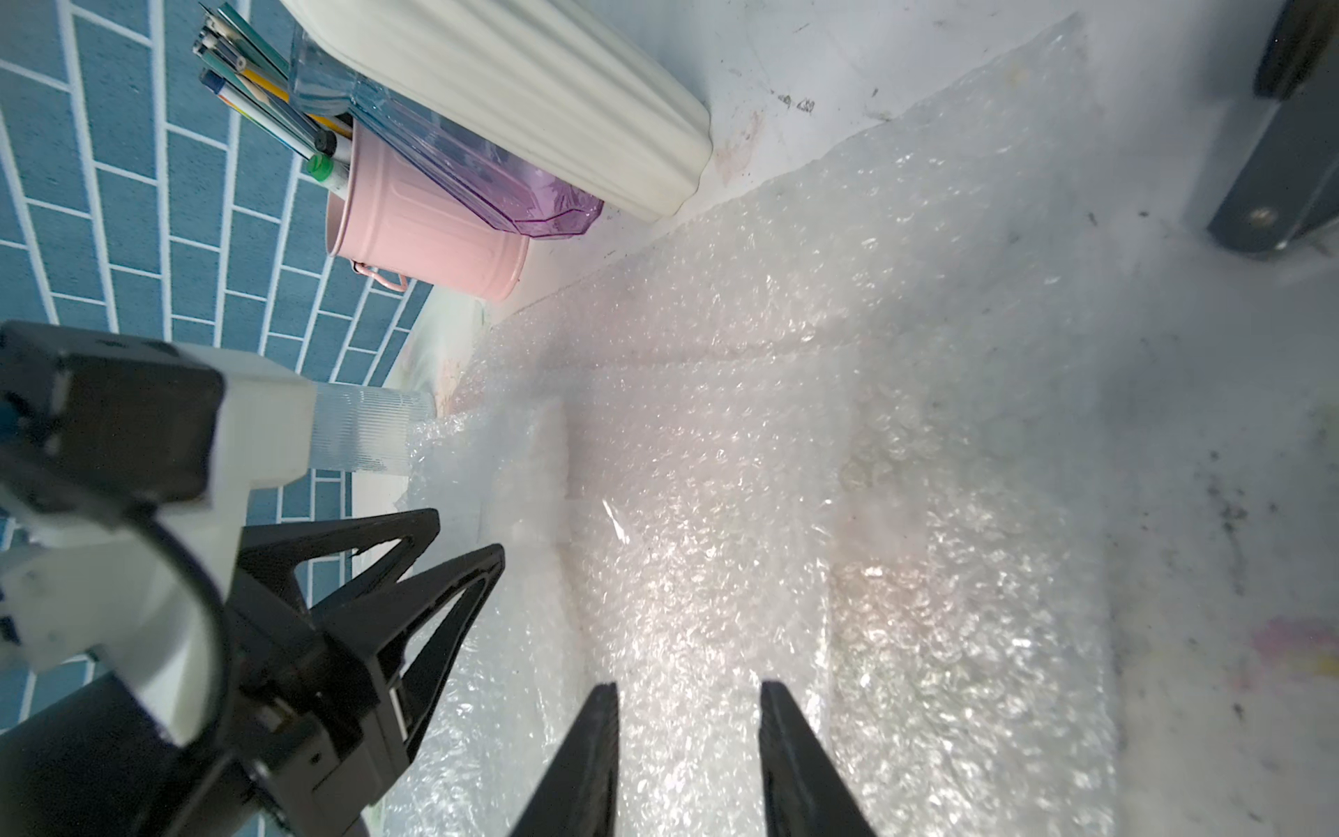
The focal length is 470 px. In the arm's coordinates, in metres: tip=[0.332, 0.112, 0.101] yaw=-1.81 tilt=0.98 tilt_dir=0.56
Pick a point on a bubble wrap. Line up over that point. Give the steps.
Bubble wrap: at (820, 381)
Where the gripper would land: (874, 630)
Error right in the picture: about -0.015 m
Error up in the picture: about 0.081 m
Picture right, in the arm's axes = (cos(yaw), sin(yaw)) = (cos(-1.81), sin(-1.81)) = (-0.237, -0.972)
Picture up, in the arm's axes = (-sin(yaw), cos(yaw)) = (0.972, -0.237)
Move = error right * picture right + error up * picture up = -0.015 * (-0.237, -0.972) + 0.081 * (0.972, -0.237) = (0.082, -0.005) m
Target = tip + move = (0.332, 0.112) + (0.082, -0.005) = (0.414, 0.107) m
Length of the move = sqrt(0.082^2 + (-0.005)^2) = 0.082 m
Lined up already (within 0.02 m)? 0.082 >= 0.02, so no
